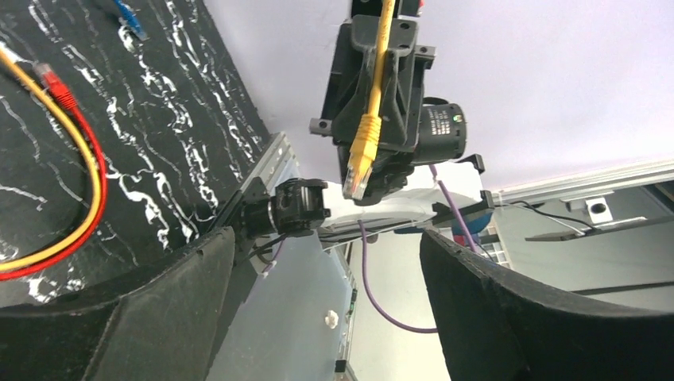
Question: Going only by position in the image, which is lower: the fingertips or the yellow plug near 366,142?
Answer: the fingertips

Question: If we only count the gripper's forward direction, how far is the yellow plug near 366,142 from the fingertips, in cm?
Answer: 4.9 cm

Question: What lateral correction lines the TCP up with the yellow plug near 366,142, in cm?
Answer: right 2.0 cm

